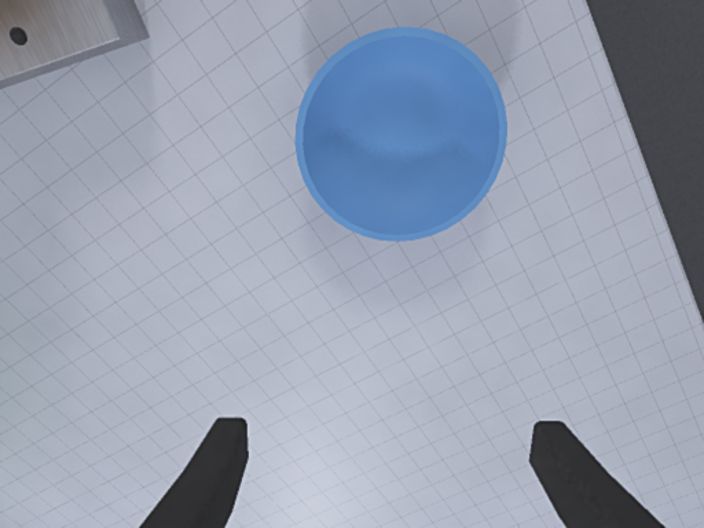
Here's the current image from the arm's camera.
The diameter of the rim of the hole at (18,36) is 0.6 centimeters.
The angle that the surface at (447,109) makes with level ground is 16 deg.
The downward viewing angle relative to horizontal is 65 deg.
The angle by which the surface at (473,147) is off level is 48 deg.
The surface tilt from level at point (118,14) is 90 deg.
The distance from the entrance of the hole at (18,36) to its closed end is 0.6 centimeters.
